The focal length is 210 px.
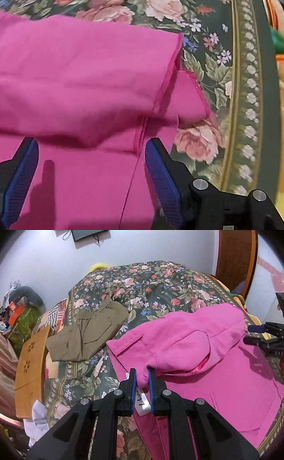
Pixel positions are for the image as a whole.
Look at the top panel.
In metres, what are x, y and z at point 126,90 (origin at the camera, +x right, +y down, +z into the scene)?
(-0.010, -0.016, 0.141)

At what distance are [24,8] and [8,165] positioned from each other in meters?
0.231

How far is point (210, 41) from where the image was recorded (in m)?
0.220

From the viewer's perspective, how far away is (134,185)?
0.133 meters

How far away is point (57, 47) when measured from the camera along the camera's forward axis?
151 mm

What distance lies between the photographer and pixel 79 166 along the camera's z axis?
0.134 meters

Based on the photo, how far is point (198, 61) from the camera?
207 millimetres

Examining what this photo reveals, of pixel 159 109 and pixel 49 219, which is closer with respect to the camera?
pixel 49 219

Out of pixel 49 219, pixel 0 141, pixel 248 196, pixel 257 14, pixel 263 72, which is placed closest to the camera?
pixel 248 196

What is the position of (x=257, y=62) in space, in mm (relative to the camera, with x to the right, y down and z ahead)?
(138, -55, 218)

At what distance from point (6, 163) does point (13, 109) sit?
0.208 feet

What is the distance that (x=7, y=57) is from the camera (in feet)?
0.467

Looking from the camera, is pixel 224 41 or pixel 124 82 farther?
pixel 224 41

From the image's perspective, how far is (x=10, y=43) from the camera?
148mm

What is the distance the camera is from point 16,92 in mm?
128

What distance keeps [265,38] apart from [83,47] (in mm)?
235

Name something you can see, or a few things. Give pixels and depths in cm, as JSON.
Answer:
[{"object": "folded pants", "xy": [34, 82], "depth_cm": 13.6}]
